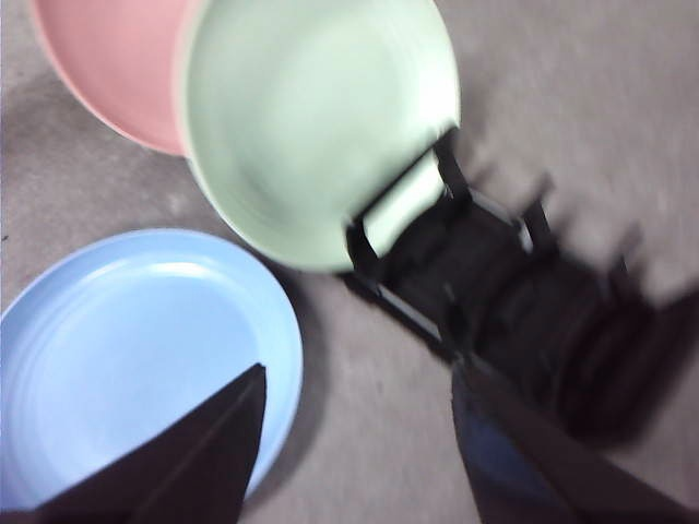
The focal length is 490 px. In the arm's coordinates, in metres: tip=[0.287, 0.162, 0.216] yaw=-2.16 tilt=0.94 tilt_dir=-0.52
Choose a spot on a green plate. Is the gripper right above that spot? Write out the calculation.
Green plate: pixel (318, 121)
Spot straight below the gripper: (386, 488)
Offset right in the image ≈ -0.036 m
Offset up in the image ≈ 0.202 m
Image right, in the arm's axes = (cos(yaw), sin(yaw)) = (cos(-2.16), sin(-2.16)) = (-0.556, -0.831)
Image up, in the arm's axes = (-sin(yaw), cos(yaw)) = (0.831, -0.556)
Move = offset right * image right + offset up * image up = -0.036 * (-0.556, -0.831) + 0.202 * (0.831, -0.556) = (0.188, -0.082) m
New position = tip + move = (0.287, 0.162) + (0.188, -0.082) = (0.475, 0.080) m
Length of the move = sqrt(0.188^2 + (-0.082)^2) = 0.205 m
Lined up (within 0.02 m)? 0.205 >= 0.02, so no
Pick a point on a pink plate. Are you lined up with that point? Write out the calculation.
Pink plate: pixel (104, 66)
Spot straight below the gripper: (386, 488)
Offset right in the image ≈ -0.177 m
Offset up in the image ≈ 0.240 m
Image right, in the arm's axes = (cos(yaw), sin(yaw)) = (cos(-2.16), sin(-2.16)) = (-0.556, -0.831)
Image up, in the arm's axes = (-sin(yaw), cos(yaw)) = (0.831, -0.556)
Move = offset right * image right + offset up * image up = -0.177 * (-0.556, -0.831) + 0.240 * (0.831, -0.556) = (0.298, 0.014) m
New position = tip + move = (0.287, 0.162) + (0.298, 0.014) = (0.585, 0.176) m
Length of the move = sqrt(0.298^2 + 0.014^2) = 0.298 m
Lined up (within 0.02 m)? 0.298 >= 0.02, so no
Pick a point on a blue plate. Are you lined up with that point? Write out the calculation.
Blue plate: pixel (143, 349)
Spot straight below the gripper: (386, 488)
Offset right in the image ≈ -0.154 m
Offset up in the image ≈ 0.079 m
Image right, in the arm's axes = (cos(yaw), sin(yaw)) = (cos(-2.16), sin(-2.16)) = (-0.556, -0.831)
Image up, in the arm's axes = (-sin(yaw), cos(yaw)) = (0.831, -0.556)
Move = offset right * image right + offset up * image up = -0.154 * (-0.556, -0.831) + 0.079 * (0.831, -0.556) = (0.151, 0.084) m
New position = tip + move = (0.287, 0.162) + (0.151, 0.084) = (0.438, 0.246) m
Length of the move = sqrt(0.151^2 + 0.084^2) = 0.173 m
Lined up (within 0.02 m)? 0.173 >= 0.02, so no
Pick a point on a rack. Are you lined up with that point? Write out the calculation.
Rack: pixel (513, 296)
Spot straight below the gripper: (386, 488)
Offset right in the image ≈ 0.086 m
Offset up in the image ≈ 0.111 m
Image right, in the arm's axes = (cos(yaw), sin(yaw)) = (cos(-2.16), sin(-2.16)) = (-0.556, -0.831)
Image up, in the arm's axes = (-sin(yaw), cos(yaw)) = (0.831, -0.556)
Move = offset right * image right + offset up * image up = 0.086 * (-0.556, -0.831) + 0.111 * (0.831, -0.556) = (0.044, -0.133) m
New position = tip + move = (0.287, 0.162) + (0.044, -0.133) = (0.331, 0.029) m
Length of the move = sqrt(0.044^2 + (-0.133)^2) = 0.140 m
Lined up (within 0.02 m)? 0.140 >= 0.02, so no
